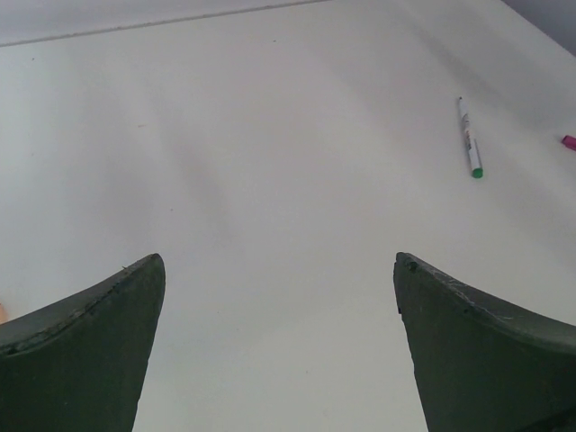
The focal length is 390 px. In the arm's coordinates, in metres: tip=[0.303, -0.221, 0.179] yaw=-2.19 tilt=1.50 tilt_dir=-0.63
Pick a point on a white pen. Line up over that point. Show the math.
White pen: at (476, 166)
Spot straight below the gripper: (253, 371)
Offset right in the image ≈ 0.236 m
Offset up in the image ≈ 0.216 m
Image right, in the arm's axes = (cos(yaw), sin(yaw)) = (cos(-2.19), sin(-2.19)) = (-0.580, -0.814)
Image up, in the arm's axes = (-sin(yaw), cos(yaw)) = (0.814, -0.580)
Move = offset right × image right + offset up × image up = 0.236 × (-0.580, -0.814) + 0.216 × (0.814, -0.580) = (0.039, -0.317) m
Target = tip + move = (0.303, -0.221) + (0.039, -0.317) = (0.342, -0.538) m
Length of the move = √(0.039² + (-0.317)²) = 0.319 m
Lined up to begin with (within 0.02 m)? 0.319 ≥ 0.02, so no
